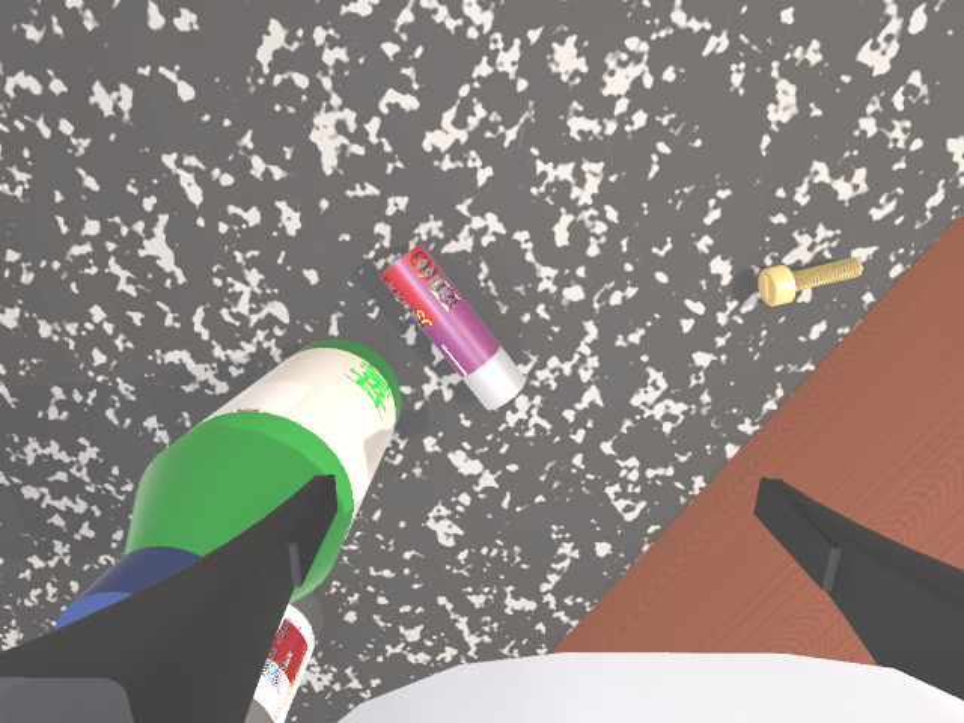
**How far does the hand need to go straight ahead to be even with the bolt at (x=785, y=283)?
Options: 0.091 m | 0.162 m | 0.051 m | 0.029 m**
0.091 m

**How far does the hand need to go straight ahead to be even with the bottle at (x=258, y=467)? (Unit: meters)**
0.008 m

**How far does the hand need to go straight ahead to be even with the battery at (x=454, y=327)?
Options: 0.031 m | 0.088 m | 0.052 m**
0.088 m

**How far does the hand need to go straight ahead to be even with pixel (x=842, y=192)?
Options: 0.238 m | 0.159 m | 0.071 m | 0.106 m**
0.106 m

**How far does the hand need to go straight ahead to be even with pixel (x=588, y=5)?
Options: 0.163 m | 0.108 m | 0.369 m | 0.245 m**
0.108 m

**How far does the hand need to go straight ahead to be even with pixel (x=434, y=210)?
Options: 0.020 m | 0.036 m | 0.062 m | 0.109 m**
0.109 m

